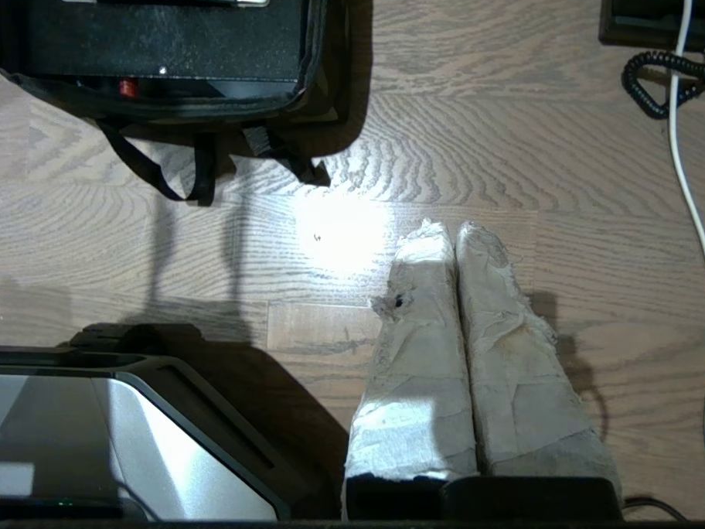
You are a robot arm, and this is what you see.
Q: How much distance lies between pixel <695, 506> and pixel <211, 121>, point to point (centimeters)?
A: Straight line: 75.6 cm.
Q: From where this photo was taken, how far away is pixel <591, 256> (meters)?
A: It's about 0.612 m away.
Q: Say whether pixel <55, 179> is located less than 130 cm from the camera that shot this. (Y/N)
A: Y
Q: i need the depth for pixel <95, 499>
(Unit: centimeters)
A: Around 43.4 cm.
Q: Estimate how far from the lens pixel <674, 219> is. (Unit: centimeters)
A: Close to 59.4 cm.
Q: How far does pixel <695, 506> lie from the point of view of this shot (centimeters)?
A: 60.4 cm.
